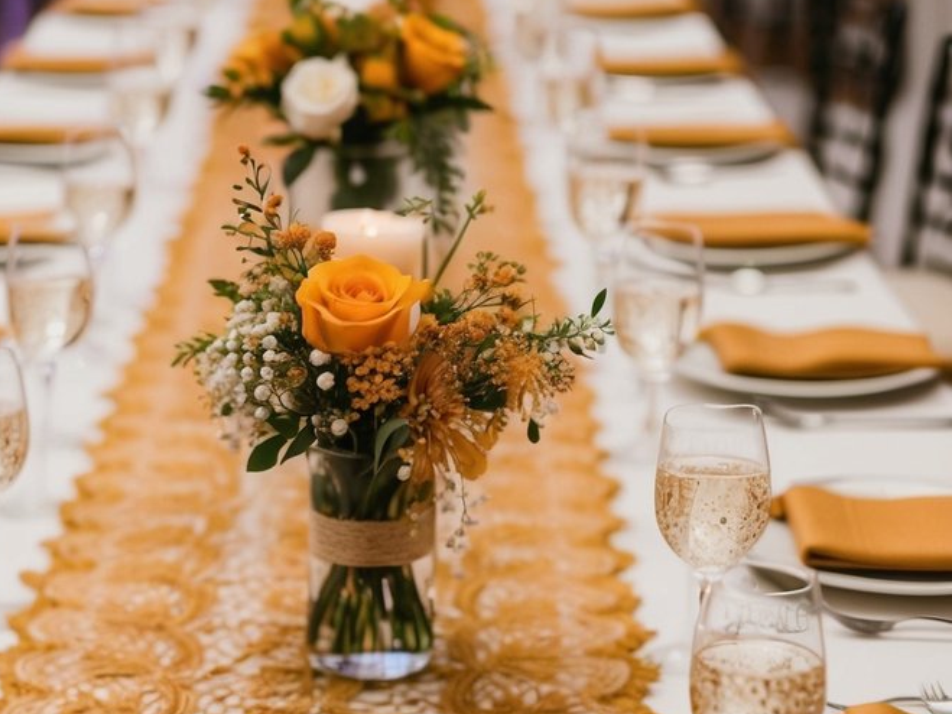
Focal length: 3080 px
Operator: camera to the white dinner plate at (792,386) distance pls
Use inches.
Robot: 104.3in
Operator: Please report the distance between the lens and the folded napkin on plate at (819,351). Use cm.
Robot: 267.9cm
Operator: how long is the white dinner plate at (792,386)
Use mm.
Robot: 221mm
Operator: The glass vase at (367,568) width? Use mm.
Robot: 86mm
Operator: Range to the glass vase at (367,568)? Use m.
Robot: 2.138m
